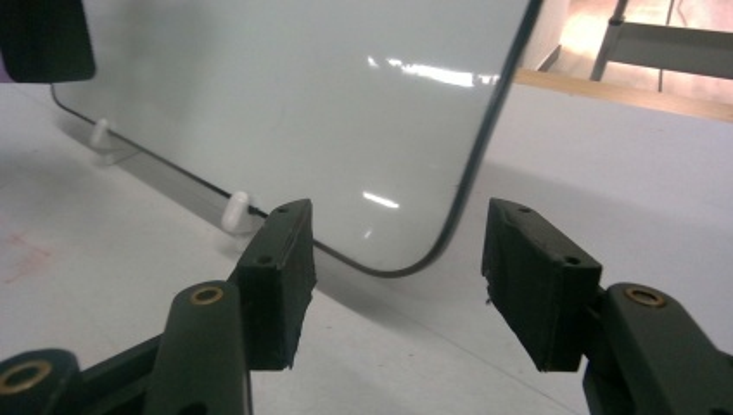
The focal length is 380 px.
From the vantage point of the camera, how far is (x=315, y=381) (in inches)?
6.34

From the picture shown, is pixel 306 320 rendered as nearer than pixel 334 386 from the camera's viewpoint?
No

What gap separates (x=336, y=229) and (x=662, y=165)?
24.3 cm

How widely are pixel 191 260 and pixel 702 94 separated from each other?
6.872 feet

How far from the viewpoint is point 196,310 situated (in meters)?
0.063

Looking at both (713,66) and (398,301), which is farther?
(713,66)

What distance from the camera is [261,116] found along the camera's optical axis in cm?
20.9

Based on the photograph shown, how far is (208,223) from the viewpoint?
242 millimetres

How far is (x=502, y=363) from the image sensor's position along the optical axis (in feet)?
0.533

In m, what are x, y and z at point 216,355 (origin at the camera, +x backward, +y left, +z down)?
(-0.054, 0.021, 0.021)

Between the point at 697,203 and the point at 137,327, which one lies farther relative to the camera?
the point at 697,203

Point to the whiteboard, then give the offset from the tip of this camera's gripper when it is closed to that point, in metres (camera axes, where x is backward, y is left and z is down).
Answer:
(415, 263), offset (-0.049, -0.013, 0.018)

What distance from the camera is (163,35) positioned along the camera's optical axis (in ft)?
0.863

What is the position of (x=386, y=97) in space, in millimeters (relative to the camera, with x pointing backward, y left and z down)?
(-172, -9, -50)

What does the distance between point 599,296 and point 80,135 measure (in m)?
0.418

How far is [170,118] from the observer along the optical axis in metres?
0.251

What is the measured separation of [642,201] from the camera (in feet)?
0.778

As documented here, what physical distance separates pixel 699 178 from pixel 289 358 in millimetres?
300
